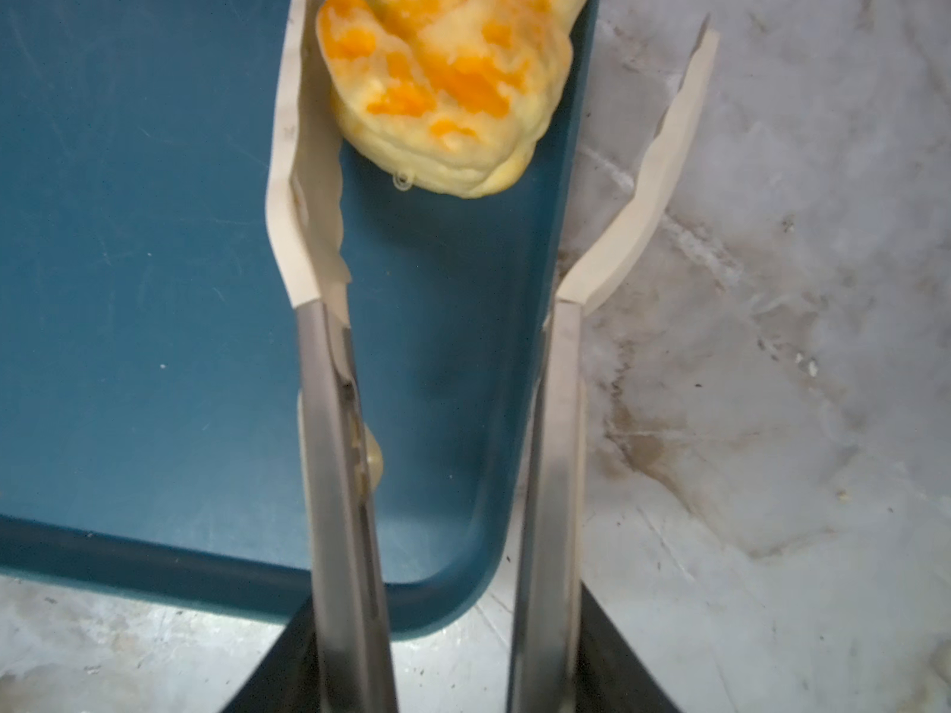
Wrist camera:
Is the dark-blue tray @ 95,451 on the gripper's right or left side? Left
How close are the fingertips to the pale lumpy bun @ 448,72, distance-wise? 0.109 metres
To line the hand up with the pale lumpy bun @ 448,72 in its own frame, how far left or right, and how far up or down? Right 0.001 metres / up 0.100 metres
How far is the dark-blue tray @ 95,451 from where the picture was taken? 0.130 metres
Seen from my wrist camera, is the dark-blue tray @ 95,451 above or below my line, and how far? Up 0.002 metres
